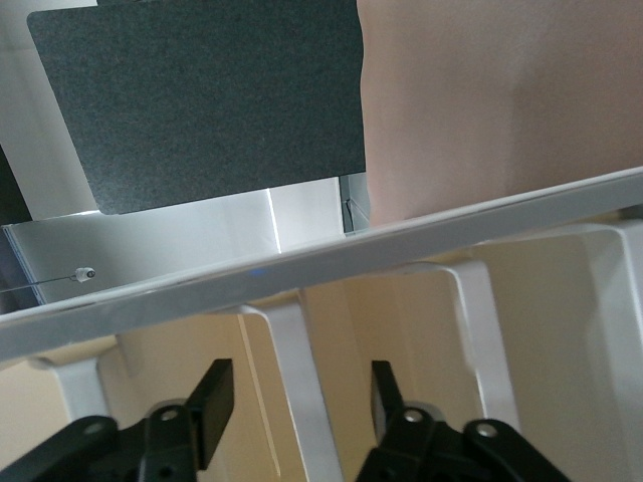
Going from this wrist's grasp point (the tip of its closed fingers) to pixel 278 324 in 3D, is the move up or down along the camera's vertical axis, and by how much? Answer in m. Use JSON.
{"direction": "up", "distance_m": 0.037}

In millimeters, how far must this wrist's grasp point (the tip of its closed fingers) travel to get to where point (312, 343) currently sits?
46

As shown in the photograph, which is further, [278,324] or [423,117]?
[423,117]

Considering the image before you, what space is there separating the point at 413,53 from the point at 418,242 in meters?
0.30

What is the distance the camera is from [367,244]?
0.408 ft

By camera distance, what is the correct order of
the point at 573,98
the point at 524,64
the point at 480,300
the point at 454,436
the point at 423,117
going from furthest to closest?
the point at 423,117 → the point at 524,64 → the point at 573,98 → the point at 480,300 → the point at 454,436

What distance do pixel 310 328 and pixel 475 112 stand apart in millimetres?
228

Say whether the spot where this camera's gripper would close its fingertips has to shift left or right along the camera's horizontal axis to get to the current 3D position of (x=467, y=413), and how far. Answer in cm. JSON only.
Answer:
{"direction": "right", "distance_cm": 6.6}

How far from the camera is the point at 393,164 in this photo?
1.542 ft

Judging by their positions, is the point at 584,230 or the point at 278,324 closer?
the point at 278,324

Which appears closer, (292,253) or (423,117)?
(292,253)

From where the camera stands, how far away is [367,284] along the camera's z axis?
0.16 m

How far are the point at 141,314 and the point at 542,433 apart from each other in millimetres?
226

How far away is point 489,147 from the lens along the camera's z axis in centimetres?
27.3

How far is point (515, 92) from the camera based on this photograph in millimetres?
237

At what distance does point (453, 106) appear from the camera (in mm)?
312

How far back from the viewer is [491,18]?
24.5 centimetres

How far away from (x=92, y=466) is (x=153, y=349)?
58 mm

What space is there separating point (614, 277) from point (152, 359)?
0.615ft

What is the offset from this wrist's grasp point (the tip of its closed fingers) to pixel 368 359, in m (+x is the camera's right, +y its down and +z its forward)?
(0.030, -0.010, 0.011)

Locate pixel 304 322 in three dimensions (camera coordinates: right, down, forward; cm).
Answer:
(-0.7, 2.6, 12.8)

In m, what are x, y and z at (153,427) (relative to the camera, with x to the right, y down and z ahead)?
(-0.048, 0.051, 0.108)

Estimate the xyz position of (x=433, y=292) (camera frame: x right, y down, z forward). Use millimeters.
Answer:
(41, 18, 148)

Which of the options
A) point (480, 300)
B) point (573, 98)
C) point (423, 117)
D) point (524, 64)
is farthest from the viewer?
point (423, 117)

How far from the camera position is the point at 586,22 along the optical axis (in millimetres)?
181

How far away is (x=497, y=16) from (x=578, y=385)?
0.22 meters

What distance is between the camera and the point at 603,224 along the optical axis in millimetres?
146
